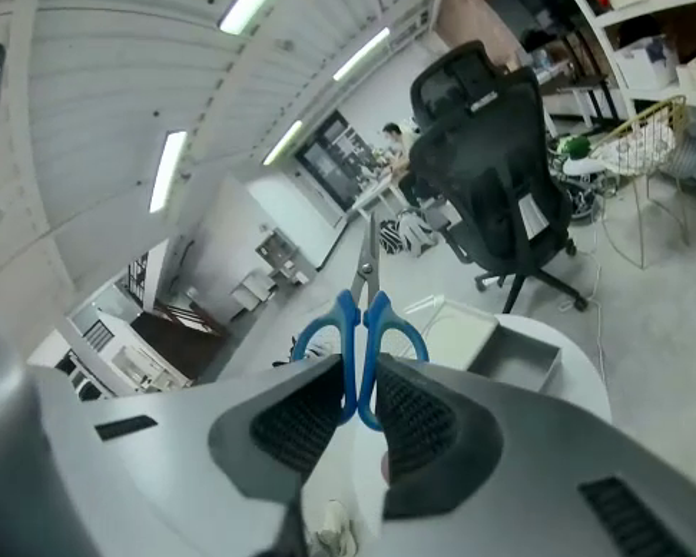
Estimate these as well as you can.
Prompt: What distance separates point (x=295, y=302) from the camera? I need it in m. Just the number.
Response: 3.91

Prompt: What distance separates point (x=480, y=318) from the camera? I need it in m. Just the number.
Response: 0.37

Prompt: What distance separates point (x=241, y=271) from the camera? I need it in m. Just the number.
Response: 4.57

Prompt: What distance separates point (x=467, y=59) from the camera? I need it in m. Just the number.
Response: 0.34

